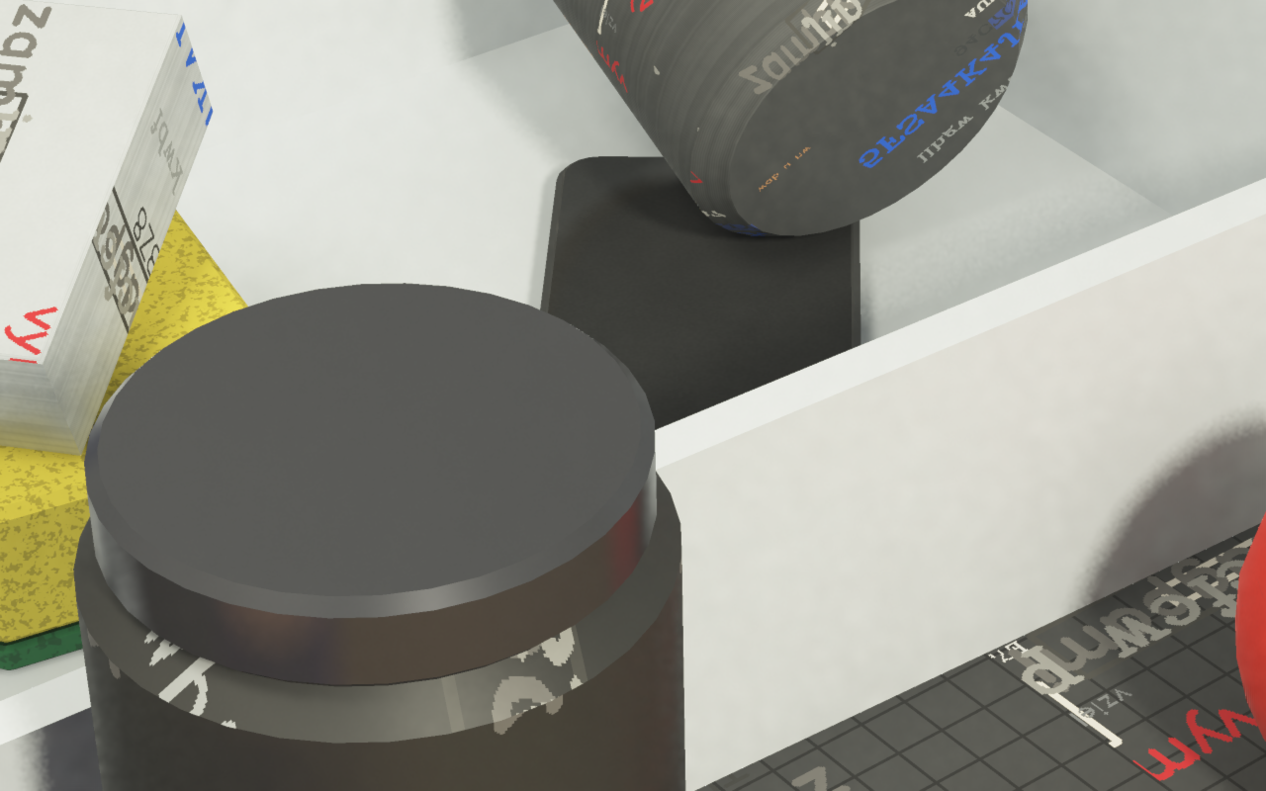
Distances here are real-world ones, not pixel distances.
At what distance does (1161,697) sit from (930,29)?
0.154 metres

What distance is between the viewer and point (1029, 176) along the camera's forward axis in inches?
32.13

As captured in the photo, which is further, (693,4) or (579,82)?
(579,82)

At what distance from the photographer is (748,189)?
747 mm

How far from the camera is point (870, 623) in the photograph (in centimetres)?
65.4

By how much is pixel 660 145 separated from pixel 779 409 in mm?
152

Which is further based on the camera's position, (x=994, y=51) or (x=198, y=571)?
(x=994, y=51)

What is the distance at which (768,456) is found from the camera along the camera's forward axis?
61.6 centimetres

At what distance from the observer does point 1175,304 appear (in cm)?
66.2

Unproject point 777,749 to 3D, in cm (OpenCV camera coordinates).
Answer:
(2.7, 6.5, 65.6)

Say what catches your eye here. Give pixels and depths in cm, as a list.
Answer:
- jar [382, 556]: 46.4 cm

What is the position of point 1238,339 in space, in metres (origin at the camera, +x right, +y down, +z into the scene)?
(0.115, -0.011, 0.678)

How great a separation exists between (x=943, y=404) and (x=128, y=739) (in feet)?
0.660

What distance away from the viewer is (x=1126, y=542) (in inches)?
27.06

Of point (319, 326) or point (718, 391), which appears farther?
point (718, 391)

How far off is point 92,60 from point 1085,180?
24.4cm

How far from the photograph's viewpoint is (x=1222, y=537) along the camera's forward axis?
705 millimetres

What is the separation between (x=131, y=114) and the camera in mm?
677
